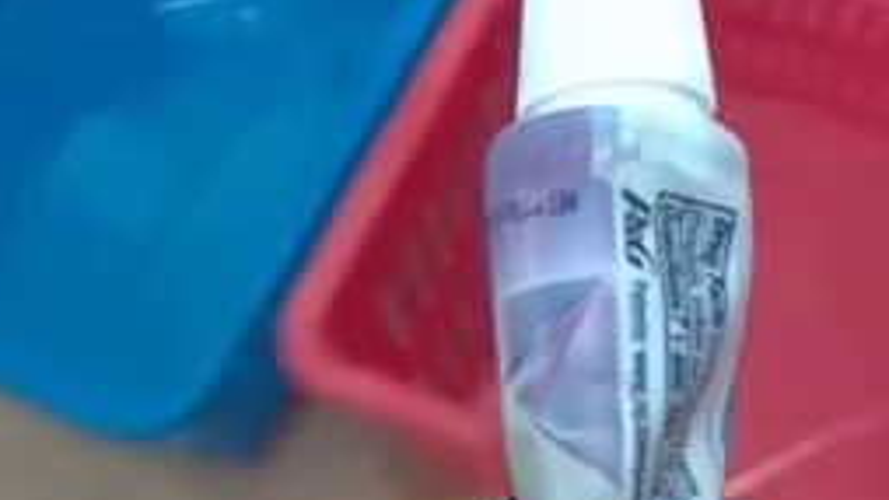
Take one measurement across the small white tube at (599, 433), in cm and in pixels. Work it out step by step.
True size ≈ 1.7 cm
Edges: (506, 435), (726, 431)
Apparent size = √((726 − 506)² + (435 − 431)²) = 220 px
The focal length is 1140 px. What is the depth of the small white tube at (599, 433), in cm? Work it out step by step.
Depth = focal length × true size / apparent size = 1140 × 1.7 / 220 = 8.8 cm
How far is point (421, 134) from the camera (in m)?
0.15
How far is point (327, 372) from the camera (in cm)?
13.0
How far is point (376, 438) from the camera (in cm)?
19.0
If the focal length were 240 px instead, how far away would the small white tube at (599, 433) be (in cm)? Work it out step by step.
Depth = focal length × true size / apparent size = 240 × 1.7 / 220 = 1.9 cm
